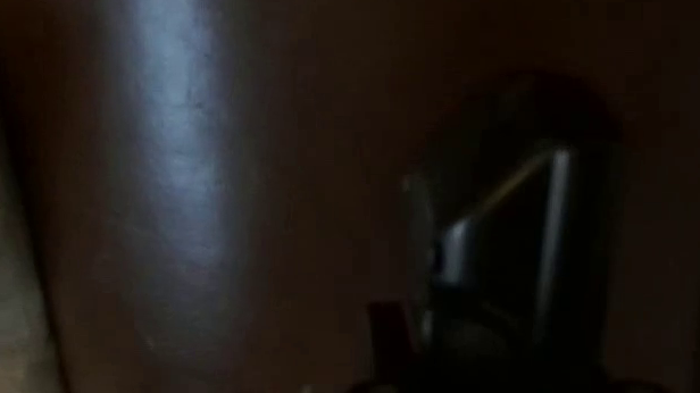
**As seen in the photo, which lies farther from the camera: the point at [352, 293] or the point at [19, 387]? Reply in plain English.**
The point at [19, 387], by depth.

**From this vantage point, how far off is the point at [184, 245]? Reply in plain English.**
The point at [184, 245] sits about 27.0 cm away.

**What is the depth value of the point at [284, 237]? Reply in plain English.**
The depth is 25.4 cm.

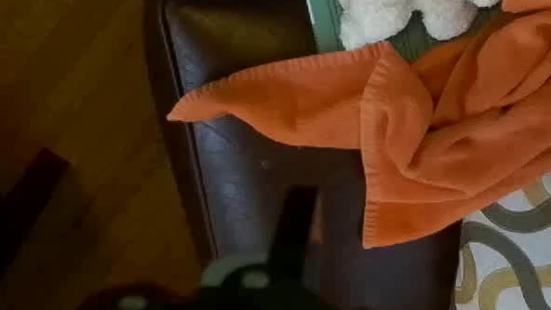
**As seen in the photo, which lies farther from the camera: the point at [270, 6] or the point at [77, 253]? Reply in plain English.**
The point at [77, 253], by depth.

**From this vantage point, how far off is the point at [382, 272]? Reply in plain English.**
The point at [382, 272] sits about 79.0 cm away.

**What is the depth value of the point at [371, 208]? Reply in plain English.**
The depth is 73.5 cm.

